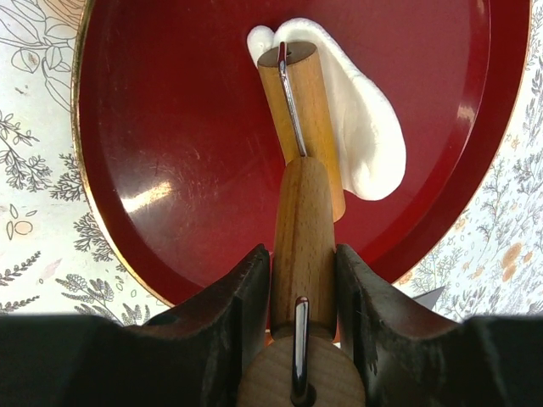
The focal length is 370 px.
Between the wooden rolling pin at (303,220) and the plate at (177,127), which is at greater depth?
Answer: I think the plate.
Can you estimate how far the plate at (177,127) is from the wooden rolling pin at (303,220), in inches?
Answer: About 3.7 inches apart.
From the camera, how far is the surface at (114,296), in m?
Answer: Roughly 0.227 metres.
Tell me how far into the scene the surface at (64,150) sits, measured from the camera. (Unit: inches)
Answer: That's 7.1 inches.
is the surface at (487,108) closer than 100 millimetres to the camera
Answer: No.
